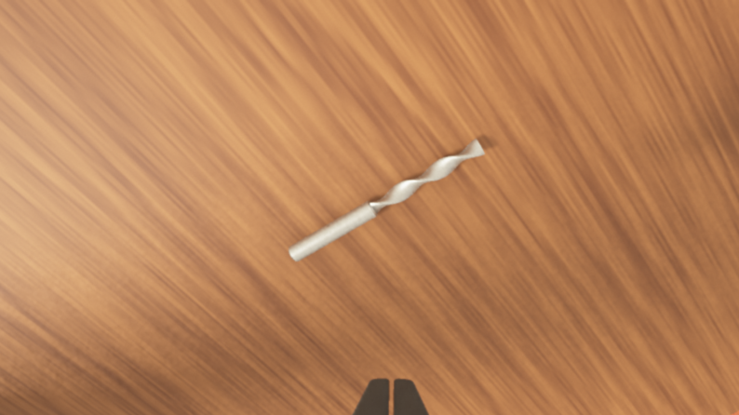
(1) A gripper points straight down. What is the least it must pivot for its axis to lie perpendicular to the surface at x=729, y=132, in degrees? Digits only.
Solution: 0
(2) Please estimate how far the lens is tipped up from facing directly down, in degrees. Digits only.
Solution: 21
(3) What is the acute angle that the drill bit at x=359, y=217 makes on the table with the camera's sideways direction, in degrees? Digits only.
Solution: 32
